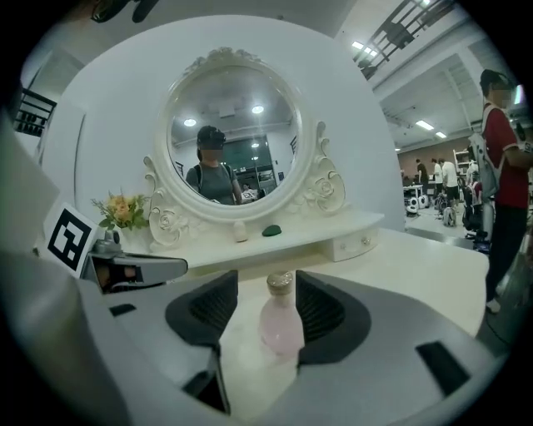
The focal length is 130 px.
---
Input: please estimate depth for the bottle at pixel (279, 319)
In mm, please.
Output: 123 mm
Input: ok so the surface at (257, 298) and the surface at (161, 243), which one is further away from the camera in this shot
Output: the surface at (161, 243)
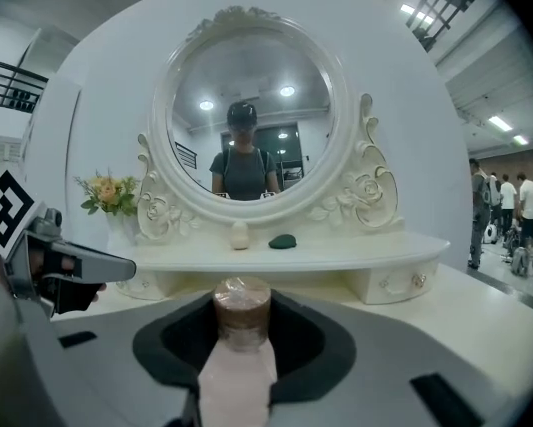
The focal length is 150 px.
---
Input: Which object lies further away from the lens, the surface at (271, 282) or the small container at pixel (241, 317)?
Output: the surface at (271, 282)
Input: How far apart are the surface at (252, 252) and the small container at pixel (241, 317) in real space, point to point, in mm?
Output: 192 mm
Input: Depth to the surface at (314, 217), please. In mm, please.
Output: 312 mm
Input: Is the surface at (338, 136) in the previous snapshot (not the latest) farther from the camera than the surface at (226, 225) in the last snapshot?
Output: yes
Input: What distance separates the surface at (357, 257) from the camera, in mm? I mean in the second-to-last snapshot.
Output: 269 mm
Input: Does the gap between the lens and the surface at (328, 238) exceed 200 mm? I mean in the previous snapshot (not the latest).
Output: yes
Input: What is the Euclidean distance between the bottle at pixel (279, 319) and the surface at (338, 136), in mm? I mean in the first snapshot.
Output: 543 mm
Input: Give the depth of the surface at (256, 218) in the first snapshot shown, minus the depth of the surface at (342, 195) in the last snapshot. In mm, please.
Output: 48 mm
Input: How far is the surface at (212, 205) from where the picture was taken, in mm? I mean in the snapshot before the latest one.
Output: 336 mm
